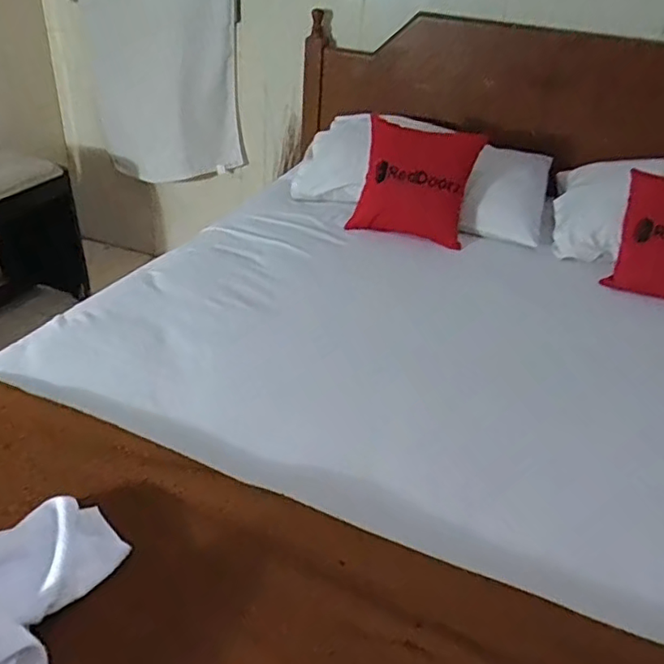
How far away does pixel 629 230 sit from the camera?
51.95 inches

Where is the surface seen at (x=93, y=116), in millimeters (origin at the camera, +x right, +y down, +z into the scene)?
(-911, -824, 2308)

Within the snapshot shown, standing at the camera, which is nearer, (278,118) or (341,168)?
(341,168)

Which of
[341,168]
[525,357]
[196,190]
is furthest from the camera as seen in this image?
[196,190]

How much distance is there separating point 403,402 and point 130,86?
167.0 cm

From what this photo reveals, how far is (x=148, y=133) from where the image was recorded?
7.207ft

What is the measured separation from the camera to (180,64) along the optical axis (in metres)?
2.026

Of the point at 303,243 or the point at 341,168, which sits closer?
the point at 303,243

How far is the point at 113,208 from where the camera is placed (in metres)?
2.509

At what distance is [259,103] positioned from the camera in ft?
6.650

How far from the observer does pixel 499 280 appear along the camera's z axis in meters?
1.355

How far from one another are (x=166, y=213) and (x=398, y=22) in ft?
3.857

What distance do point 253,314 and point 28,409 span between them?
0.423 m

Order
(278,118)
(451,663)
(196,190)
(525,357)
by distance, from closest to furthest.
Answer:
(451,663) < (525,357) < (278,118) < (196,190)

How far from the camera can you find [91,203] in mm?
2532

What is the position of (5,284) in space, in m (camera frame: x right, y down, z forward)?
(-1.063, -0.154, 1.964)

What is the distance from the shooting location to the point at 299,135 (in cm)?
200.8

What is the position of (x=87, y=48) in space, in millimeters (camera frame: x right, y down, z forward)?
(-885, -1025, 2182)

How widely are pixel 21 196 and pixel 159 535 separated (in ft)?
5.319

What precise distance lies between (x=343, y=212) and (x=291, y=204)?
0.144 meters

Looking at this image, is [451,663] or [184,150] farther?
[184,150]

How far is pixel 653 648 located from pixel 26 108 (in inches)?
95.60

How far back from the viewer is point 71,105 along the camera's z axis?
2339mm
